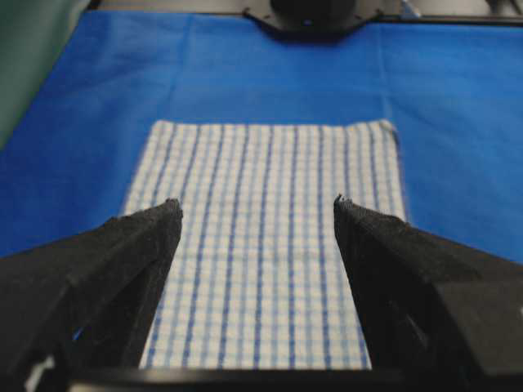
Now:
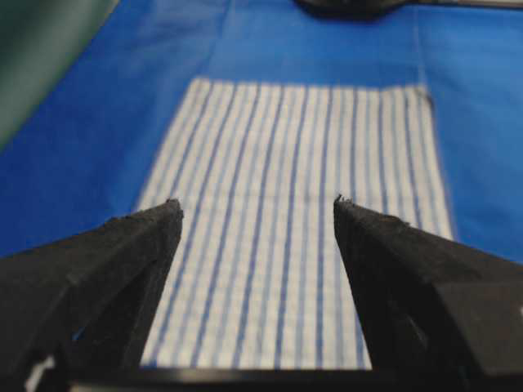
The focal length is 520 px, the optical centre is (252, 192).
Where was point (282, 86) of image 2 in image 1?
[246, 124]
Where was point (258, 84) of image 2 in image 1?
[222, 122]
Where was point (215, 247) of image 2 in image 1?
[185, 316]
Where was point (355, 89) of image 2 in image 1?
[321, 124]
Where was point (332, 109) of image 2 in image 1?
[297, 148]
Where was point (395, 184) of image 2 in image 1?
hidden
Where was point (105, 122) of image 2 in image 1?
[66, 174]
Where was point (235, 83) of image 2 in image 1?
[199, 123]
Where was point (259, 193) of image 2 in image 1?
[227, 252]
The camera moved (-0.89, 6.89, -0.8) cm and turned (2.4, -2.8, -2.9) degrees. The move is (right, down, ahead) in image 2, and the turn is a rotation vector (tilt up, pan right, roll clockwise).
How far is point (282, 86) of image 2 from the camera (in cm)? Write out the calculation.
Match in image 1: (246, 124)
Lens distortion: small
With the camera's turn undone = (246, 124) rotated by (-2.4, 2.8, 2.9) degrees = (274, 146)
Parallax in y = 146 - 86 = 60 px
Pixels from centre = 146 - 192 = -46 px
Depth = (focal length × move down - pixels from centre × move ahead) / parallax = (520 × 6.89 - (-46) × (-0.8)) / 60 = (3582.8 - 36.8) / 60 = 3546 / 60 = 59.1 cm
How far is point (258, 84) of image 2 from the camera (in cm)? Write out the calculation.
Match in image 1: (222, 122)
Lens distortion: small
With the camera's turn undone = (222, 122) rotated by (-2.4, 2.8, 2.9) degrees = (251, 143)
Parallax in y = 143 - 84 = 59 px
Pixels from centre = 143 - 192 = -49 px
Depth = (focal length × move down - pixels from centre × move ahead) / parallax = (520 × 6.89 - (-49) × (-0.8)) / 59 = (3582.8 - 39.2) / 59 = 3543.6 / 59 = 60.1 cm
